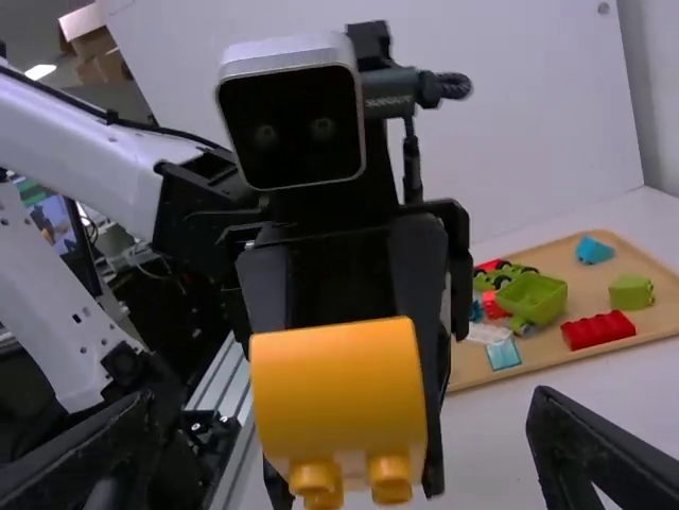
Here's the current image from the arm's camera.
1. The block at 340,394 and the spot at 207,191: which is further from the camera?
the spot at 207,191
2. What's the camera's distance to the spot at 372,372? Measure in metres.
0.075 metres
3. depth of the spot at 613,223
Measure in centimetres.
65.8 centimetres
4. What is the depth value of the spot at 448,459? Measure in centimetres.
39.5 centimetres
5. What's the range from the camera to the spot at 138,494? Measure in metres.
0.085 metres
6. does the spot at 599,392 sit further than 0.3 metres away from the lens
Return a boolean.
true
